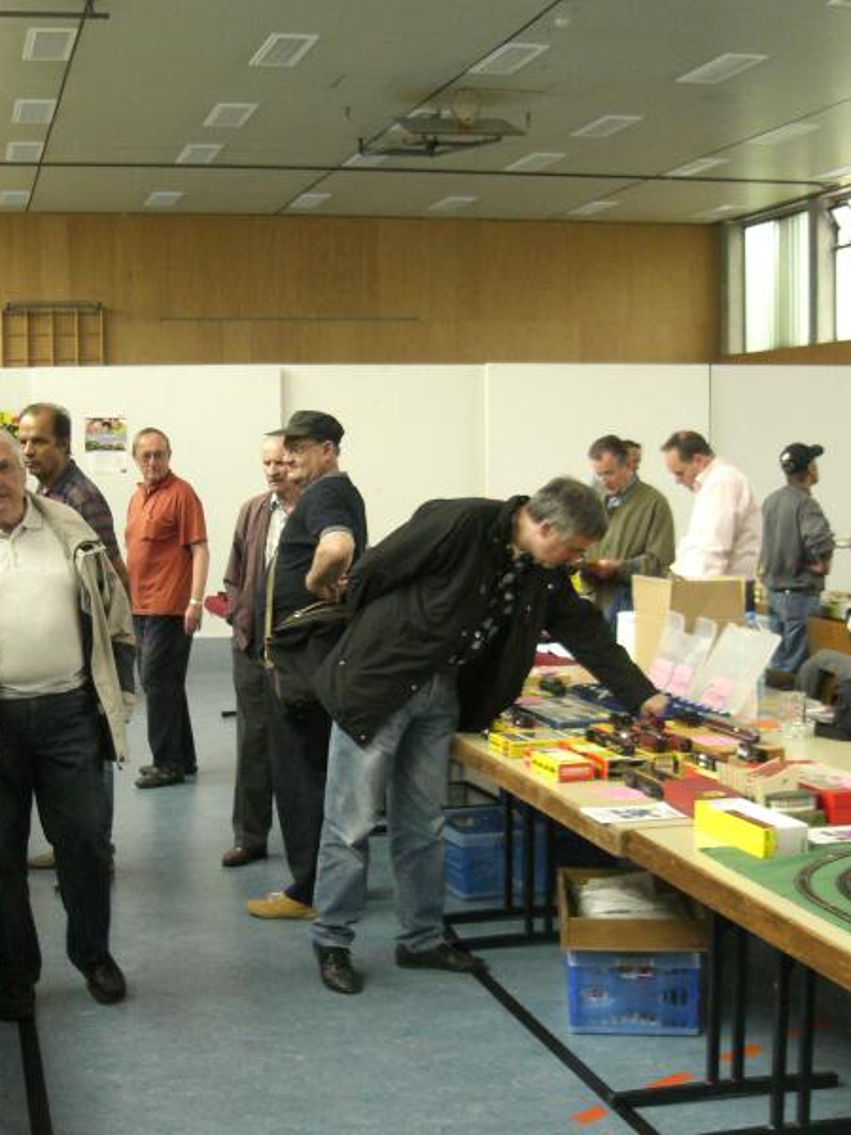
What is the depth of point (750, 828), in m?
3.84
